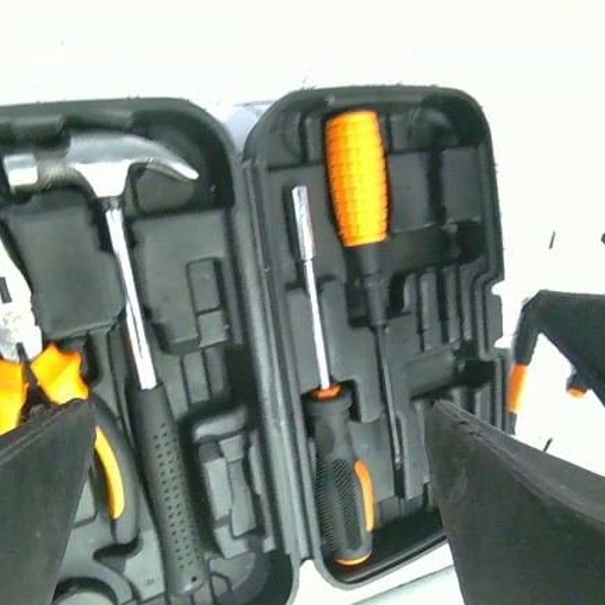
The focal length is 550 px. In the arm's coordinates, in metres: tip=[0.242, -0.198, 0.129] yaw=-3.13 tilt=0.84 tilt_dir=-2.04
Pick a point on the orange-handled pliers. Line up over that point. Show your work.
Orange-handled pliers: at (4, 293)
Spot straight below the gripper: (153, 355)
Gap right in the image ~ -0.057 m
Gap up in the image ~ 0.028 m
Image right, in the arm's axes = (cos(yaw), sin(yaw)) = (cos(-3.13), sin(-3.13)) = (-1.000, -0.012)
Image up, in the arm's axes = (-sin(yaw), cos(yaw)) = (0.012, -1.000)
Move = gap right * image right + gap up * image up = -0.057 * (-1.000, -0.012) + 0.028 * (0.012, -1.000) = (0.057, -0.027) m
Target = tip + move = (0.242, -0.198) + (0.057, -0.027) = (0.299, -0.225) m
Distance to move = sqrt(0.057**2 + (-0.027)**2) = 0.063 m
Already lined up (within 0.02 m)? 0.063 >= 0.02, so no
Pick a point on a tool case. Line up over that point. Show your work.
Tool case: at (213, 237)
Spot straight below the gripper: (153, 355)
Gap right in the image ~ 0.026 m
Gap up in the image ~ 0.050 m
Image right, in the arm's axes = (cos(yaw), sin(yaw)) = (cos(-3.13), sin(-3.13)) = (-1.000, -0.012)
Image up, in the arm's axes = (-sin(yaw), cos(yaw)) = (0.012, -1.000)
Move = gap right * image right + gap up * image up = 0.026 * (-1.000, -0.012) + 0.050 * (0.012, -1.000) = (-0.025, -0.050) m
Target = tip + move = (0.242, -0.198) + (-0.025, -0.050) = (0.217, -0.248) m
Distance to move = sqrt((-0.025)**2 + (-0.050)**2) = 0.056 m
Already lined up (within 0.02 m)? 0.056 >= 0.02, so no
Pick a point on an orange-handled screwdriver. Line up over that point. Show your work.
Orange-handled screwdriver: at (356, 157)
Spot straight below the gripper: (153, 355)
Gap right in the image ~ 0.099 m
Gap up in the image ~ 0.089 m
Image right, in the arm's axes = (cos(yaw), sin(yaw)) = (cos(-3.13), sin(-3.13)) = (-1.000, -0.012)
Image up, in the arm's axes = (-sin(yaw), cos(yaw)) = (0.012, -1.000)
Move = gap right * image right + gap up * image up = 0.099 * (-1.000, -0.012) + 0.089 * (0.012, -1.000) = (-0.098, -0.090) m
Target = tip + move = (0.242, -0.198) + (-0.098, -0.090) = (0.144, -0.288) m
Distance to move = sqrt((-0.098)**2 + (-0.090)**2) = 0.133 m
Already lined up (within 0.02 m)? 0.133 >= 0.02, so no
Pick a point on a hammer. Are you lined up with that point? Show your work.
Hammer: at (94, 161)
Spot straight below the gripper: (153, 355)
Gap right in the image ~ -0.023 m
Gap up in the image ~ 0.078 m
Image right, in the arm's axes = (cos(yaw), sin(yaw)) = (cos(-3.13), sin(-3.13)) = (-1.000, -0.012)
Image up, in the arm's axes = (-sin(yaw), cos(yaw)) = (0.012, -1.000)
Move = gap right * image right + gap up * image up = -0.023 * (-1.000, -0.012) + 0.078 * (0.012, -1.000) = (0.024, -0.078) m
Target = tip + move = (0.242, -0.198) + (0.024, -0.078) = (0.266, -0.276) m
Distance to move = sqrt(0.024**2 + (-0.078)**2) = 0.082 m
Lined up (within 0.02 m)? 0.082 >= 0.02, so no
